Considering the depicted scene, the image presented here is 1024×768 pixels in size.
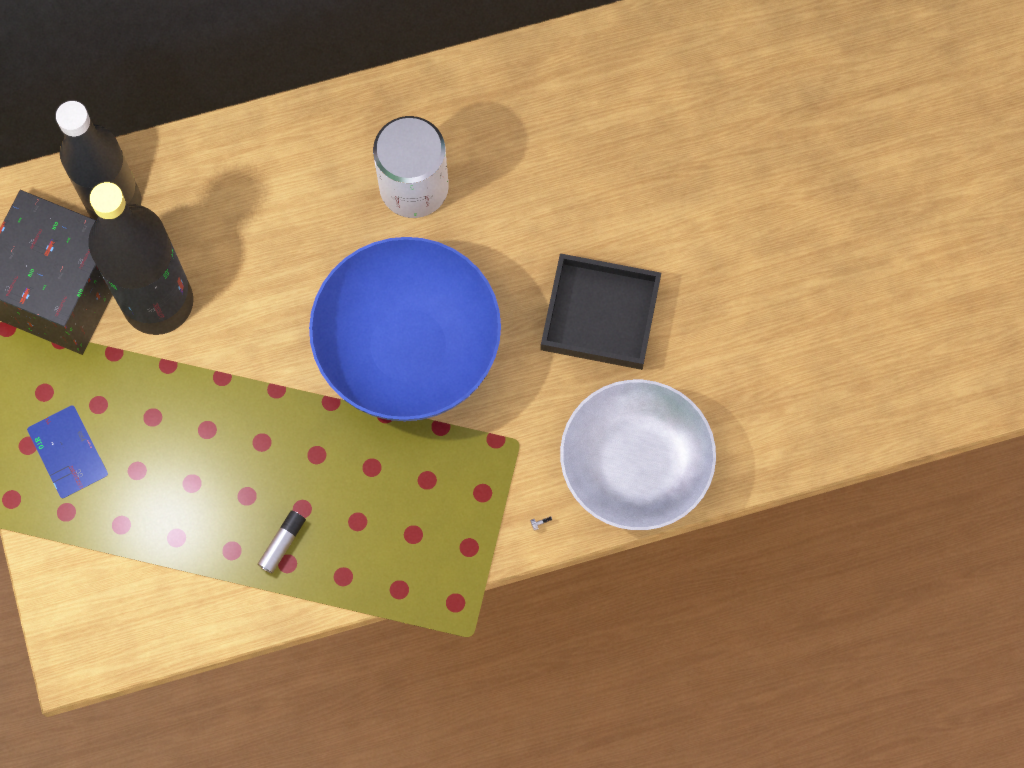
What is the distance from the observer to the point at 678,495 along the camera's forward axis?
90.37 inches

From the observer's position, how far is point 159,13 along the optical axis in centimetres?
243.8

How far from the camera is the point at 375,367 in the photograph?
2344 mm

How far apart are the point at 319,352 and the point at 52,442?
0.29 m

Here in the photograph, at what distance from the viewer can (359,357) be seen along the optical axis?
234.5 centimetres

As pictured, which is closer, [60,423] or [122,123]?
[60,423]

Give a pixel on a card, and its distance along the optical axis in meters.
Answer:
(67, 451), 2.323 meters

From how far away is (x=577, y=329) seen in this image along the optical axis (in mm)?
2356

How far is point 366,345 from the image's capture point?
235.1cm

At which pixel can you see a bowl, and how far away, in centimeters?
(638, 454), 231.6 centimeters

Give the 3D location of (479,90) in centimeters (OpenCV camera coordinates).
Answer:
(-3.5, -31.8, 243.6)

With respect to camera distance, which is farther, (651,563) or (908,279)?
(651,563)

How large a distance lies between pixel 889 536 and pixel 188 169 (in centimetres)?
119.6

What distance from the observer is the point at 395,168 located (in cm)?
229.3

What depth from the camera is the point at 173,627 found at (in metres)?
2.27

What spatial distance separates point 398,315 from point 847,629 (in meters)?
1.00

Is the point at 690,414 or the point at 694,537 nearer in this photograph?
the point at 690,414

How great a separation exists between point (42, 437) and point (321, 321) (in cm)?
31.3

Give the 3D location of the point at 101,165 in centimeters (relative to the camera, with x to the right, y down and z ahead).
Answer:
(-41.1, -21.9, 225.3)
